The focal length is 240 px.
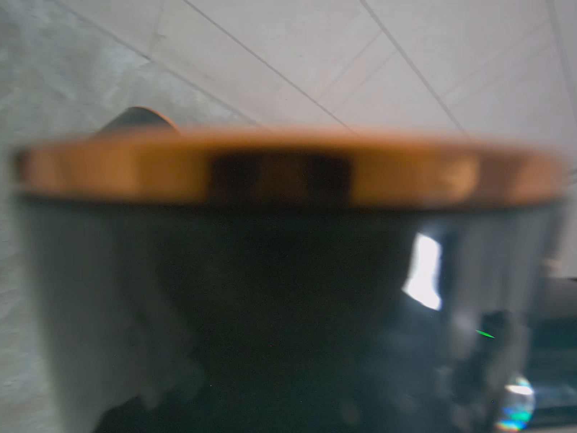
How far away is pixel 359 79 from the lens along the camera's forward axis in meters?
0.39

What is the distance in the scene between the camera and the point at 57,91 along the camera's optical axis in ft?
0.69

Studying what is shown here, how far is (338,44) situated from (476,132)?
12.61 inches

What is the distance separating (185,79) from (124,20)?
85 mm

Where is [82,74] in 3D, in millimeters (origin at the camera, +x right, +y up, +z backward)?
(-202, 131, -232)

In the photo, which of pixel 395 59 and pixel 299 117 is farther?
pixel 299 117

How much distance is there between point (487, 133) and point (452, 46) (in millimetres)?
208

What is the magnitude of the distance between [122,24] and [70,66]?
0.10 metres

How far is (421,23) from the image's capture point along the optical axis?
33.1 centimetres

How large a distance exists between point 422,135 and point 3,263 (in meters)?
0.58

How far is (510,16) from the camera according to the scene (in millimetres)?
328

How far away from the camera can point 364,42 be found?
34.7cm

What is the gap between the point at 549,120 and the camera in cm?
46.4

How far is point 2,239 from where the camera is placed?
0.15 m

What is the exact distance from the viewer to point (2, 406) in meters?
0.13

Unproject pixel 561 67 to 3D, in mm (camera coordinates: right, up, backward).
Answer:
(393, 201, -384)

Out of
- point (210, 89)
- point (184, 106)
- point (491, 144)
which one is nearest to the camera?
point (184, 106)

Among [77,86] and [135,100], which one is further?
[135,100]

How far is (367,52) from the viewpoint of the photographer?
1.172 feet

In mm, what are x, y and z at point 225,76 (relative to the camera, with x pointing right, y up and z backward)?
(-93, 191, -357)

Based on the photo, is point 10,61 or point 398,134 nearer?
point 10,61

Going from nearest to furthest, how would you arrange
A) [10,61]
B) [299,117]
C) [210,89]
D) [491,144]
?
[10,61] < [210,89] < [299,117] < [491,144]

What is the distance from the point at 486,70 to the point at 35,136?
55.2cm
